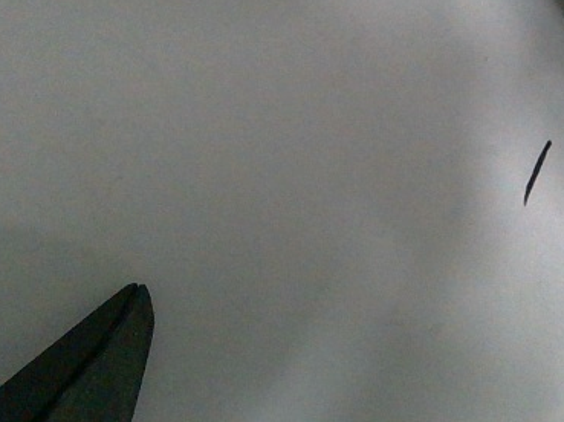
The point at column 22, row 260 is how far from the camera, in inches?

around 3.6 in

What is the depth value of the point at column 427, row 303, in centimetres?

around 15.4 cm

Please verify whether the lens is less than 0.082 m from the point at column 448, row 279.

no

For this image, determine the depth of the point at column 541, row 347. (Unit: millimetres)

around 196 mm

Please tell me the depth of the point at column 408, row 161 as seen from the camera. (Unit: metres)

around 0.141 m

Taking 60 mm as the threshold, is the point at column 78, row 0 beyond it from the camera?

yes

